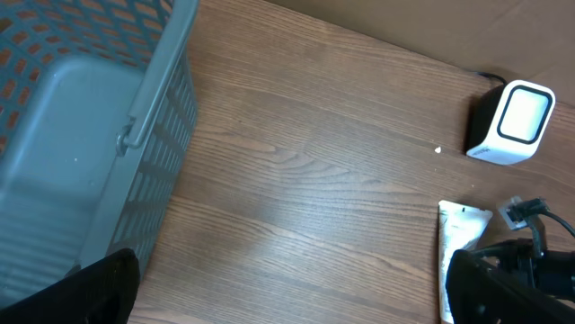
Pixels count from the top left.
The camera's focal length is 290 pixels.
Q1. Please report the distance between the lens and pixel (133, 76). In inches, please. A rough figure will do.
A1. Maybe 19 in.

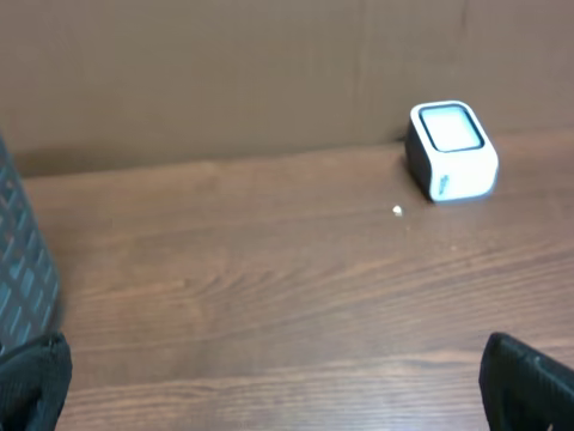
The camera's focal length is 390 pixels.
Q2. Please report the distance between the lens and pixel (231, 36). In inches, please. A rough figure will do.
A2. Maybe 21 in.

